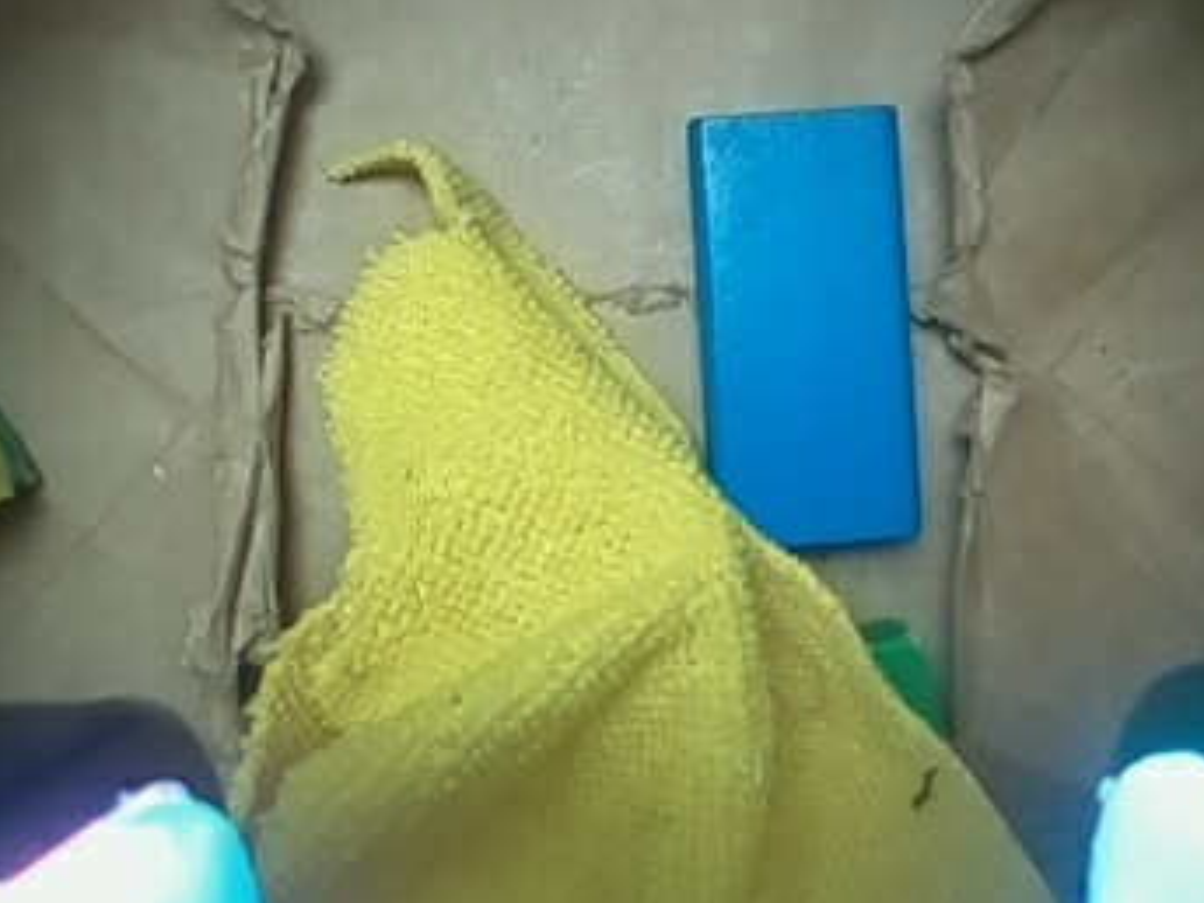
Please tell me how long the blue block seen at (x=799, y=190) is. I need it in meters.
about 0.061 meters
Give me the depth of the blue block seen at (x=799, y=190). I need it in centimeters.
about 16.1 centimeters
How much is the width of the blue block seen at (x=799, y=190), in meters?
about 0.029 meters
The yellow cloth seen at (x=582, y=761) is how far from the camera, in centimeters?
about 13.8 centimeters
